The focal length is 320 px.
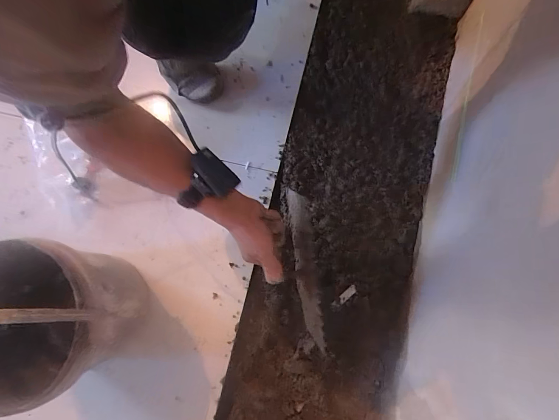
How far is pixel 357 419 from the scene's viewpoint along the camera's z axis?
589 mm

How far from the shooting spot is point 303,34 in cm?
68.8

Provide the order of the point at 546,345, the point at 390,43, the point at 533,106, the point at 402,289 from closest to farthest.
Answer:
1. the point at 546,345
2. the point at 533,106
3. the point at 402,289
4. the point at 390,43

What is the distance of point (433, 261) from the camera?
1.597 ft

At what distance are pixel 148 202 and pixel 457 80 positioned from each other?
64.6 cm

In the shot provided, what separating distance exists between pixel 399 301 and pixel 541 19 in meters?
0.460

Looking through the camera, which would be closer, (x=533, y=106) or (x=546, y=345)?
(x=546, y=345)

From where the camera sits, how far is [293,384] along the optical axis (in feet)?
1.975

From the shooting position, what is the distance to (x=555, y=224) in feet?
0.859

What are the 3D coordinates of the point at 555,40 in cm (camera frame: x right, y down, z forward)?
(27.9, -17.1, 32.3)

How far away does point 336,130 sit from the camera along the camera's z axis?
64.5cm

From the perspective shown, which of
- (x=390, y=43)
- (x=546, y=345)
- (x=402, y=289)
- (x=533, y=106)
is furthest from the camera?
(x=390, y=43)

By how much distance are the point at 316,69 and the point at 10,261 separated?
2.205 ft

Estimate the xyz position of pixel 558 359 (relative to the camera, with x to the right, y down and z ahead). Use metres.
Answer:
(0.200, 0.107, 0.229)

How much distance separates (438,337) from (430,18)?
62.4 cm

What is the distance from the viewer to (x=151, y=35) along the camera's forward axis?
0.338m

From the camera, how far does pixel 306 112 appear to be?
0.659m

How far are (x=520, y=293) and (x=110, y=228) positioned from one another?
0.678m

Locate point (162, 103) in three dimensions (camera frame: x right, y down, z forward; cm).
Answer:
(-24.0, -21.9, 65.6)

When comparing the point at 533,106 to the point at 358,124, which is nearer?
the point at 533,106

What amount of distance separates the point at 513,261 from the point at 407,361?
27.1 centimetres

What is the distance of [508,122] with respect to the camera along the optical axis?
375 millimetres
